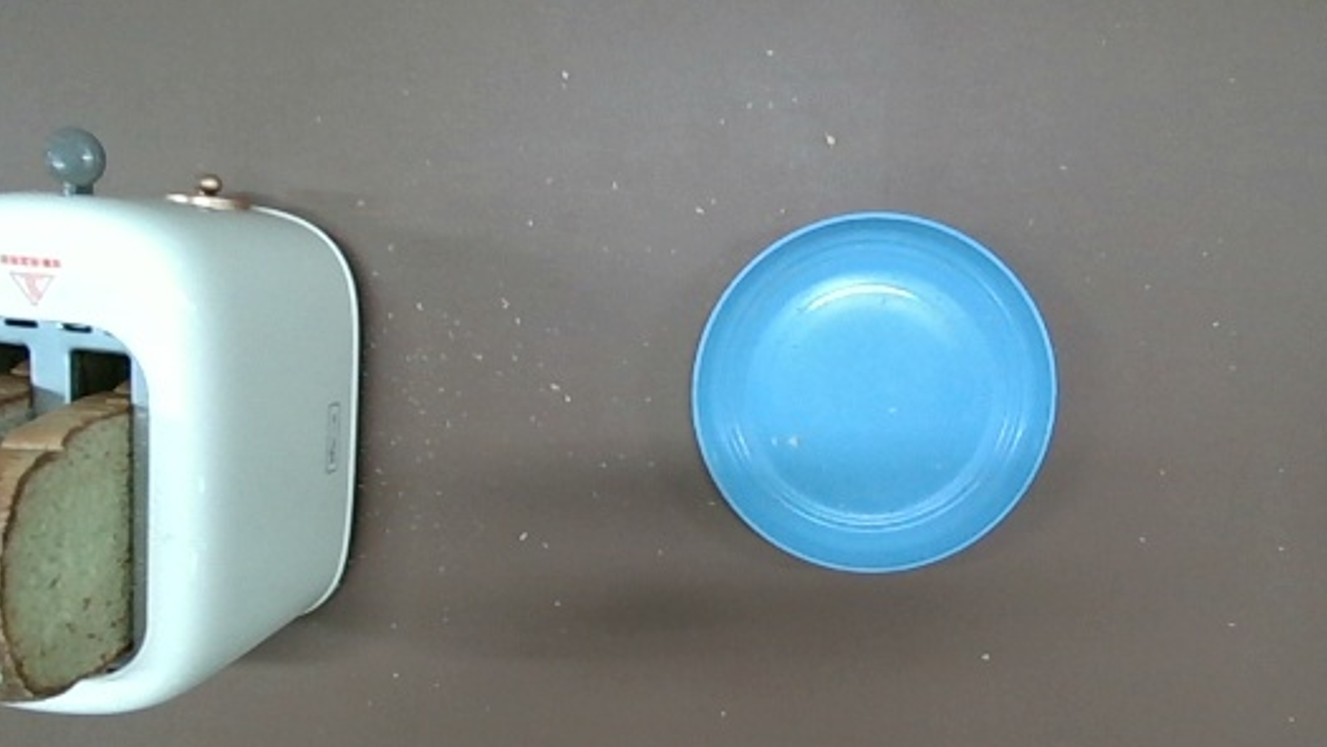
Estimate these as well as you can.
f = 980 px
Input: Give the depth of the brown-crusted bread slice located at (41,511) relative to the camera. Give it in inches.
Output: 13.8 in
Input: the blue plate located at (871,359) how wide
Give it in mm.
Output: 198 mm
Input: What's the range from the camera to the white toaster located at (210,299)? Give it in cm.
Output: 40.6 cm
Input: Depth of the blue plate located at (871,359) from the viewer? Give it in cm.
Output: 54.8 cm
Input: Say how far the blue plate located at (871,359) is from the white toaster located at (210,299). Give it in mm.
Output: 325 mm
